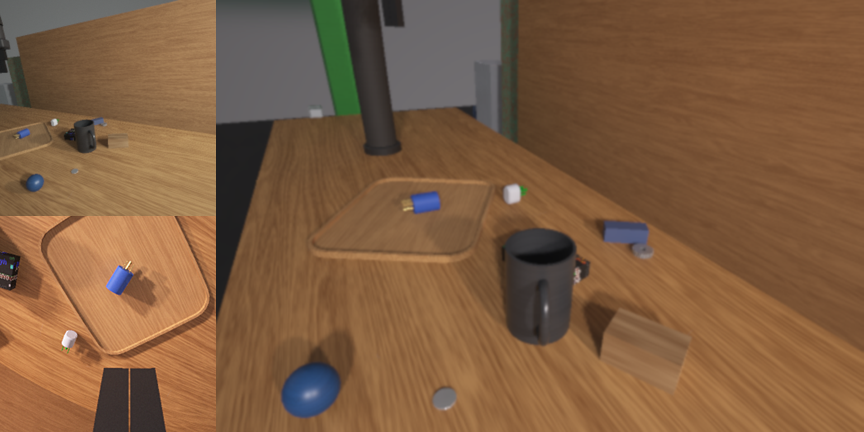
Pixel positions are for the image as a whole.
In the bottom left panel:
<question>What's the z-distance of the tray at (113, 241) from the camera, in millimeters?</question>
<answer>approx. 358 millimeters</answer>
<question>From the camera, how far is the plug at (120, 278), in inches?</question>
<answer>approx. 13.8 inches</answer>
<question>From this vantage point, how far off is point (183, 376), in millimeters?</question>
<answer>approx. 458 millimeters</answer>
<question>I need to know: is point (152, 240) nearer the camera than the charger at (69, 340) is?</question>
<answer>yes</answer>
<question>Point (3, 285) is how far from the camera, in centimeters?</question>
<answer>approx. 38.8 centimeters</answer>
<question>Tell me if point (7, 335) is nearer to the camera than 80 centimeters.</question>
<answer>yes</answer>
